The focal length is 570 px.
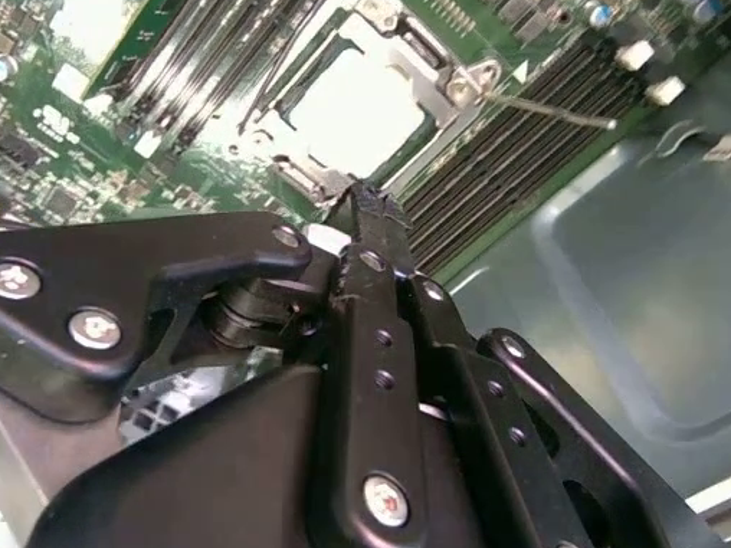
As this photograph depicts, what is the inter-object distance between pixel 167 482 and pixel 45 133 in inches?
8.80

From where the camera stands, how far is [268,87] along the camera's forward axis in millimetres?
223

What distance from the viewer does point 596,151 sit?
247mm

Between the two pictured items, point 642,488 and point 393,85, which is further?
point 393,85

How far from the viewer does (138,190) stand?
0.25 metres

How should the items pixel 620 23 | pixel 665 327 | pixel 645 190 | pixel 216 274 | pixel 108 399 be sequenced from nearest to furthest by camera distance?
1. pixel 108 399
2. pixel 216 274
3. pixel 665 327
4. pixel 620 23
5. pixel 645 190

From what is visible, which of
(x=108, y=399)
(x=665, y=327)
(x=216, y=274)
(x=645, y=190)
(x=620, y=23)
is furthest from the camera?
(x=645, y=190)

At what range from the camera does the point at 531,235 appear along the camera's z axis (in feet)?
0.85

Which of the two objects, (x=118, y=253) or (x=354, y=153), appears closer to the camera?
(x=118, y=253)

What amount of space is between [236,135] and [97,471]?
0.20 m

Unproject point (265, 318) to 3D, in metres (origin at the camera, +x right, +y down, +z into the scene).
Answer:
(-0.019, 0.008, 0.109)

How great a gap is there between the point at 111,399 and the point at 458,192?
0.675ft

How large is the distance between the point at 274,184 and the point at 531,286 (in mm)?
118

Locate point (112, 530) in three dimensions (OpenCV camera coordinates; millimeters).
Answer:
(-24, 24, 52)

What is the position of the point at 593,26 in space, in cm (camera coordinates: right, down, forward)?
(8.6, -9.3, 21.6)

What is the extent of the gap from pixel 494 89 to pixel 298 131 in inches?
3.16

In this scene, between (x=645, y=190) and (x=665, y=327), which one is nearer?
(x=665, y=327)

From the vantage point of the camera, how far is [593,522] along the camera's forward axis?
98mm

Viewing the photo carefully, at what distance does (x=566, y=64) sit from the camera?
0.731ft

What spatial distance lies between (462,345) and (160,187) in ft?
0.60

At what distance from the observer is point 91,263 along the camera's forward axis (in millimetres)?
76

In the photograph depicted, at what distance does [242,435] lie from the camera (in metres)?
0.07

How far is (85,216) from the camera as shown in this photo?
256mm
